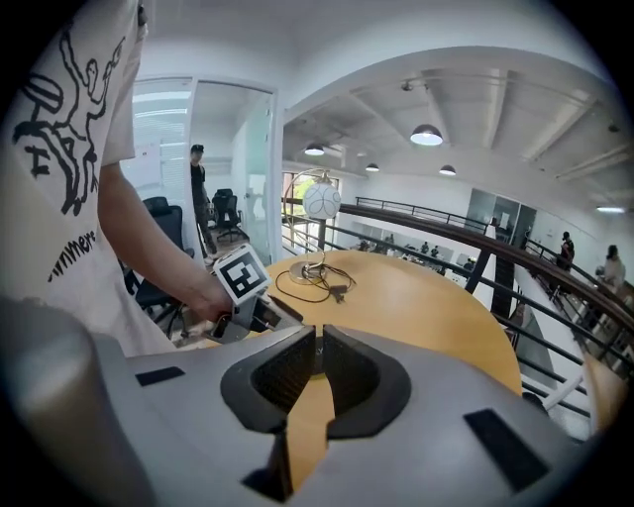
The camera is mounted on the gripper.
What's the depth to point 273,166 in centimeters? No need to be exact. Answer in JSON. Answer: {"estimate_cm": 163}
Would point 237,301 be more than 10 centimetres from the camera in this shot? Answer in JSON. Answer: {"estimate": true}
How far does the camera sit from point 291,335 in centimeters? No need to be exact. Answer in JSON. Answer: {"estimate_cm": 9}
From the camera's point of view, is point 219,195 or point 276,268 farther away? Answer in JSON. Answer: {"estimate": "point 219,195"}
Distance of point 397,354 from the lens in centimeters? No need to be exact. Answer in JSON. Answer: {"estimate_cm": 6}
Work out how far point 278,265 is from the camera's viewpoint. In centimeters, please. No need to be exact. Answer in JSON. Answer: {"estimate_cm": 67}
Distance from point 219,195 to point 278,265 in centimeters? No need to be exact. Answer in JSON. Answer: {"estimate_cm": 300}
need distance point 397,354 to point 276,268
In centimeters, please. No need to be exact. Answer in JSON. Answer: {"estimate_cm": 62}
